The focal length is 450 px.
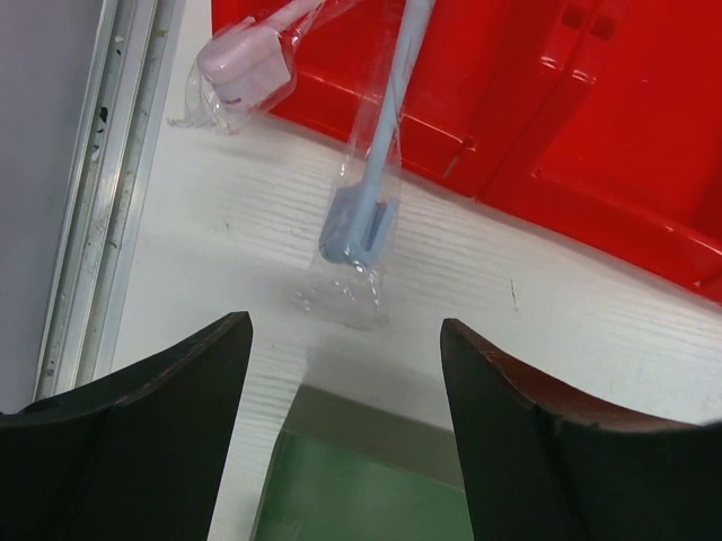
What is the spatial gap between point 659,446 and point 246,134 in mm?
213

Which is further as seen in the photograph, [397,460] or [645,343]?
[645,343]

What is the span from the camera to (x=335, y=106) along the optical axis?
0.178m

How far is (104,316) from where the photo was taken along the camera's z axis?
0.795 ft

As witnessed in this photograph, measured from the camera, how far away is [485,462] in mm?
97

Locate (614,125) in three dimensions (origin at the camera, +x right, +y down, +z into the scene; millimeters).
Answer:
(125, -73, 214)

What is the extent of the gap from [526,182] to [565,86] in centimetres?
4.1

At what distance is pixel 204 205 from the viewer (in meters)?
0.223

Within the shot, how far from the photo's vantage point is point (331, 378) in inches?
9.00

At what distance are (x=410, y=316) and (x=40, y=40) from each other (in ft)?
0.718

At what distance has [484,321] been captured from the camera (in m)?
0.226

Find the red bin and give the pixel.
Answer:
[587, 113]

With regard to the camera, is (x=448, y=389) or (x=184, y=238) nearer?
(x=448, y=389)

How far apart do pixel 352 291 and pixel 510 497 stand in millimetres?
151

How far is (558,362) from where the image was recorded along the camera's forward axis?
0.748ft

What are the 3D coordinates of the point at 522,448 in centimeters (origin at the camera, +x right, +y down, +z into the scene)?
(2.8, 2.9, 7.4)

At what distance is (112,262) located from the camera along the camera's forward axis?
238mm

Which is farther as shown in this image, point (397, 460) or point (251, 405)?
point (251, 405)
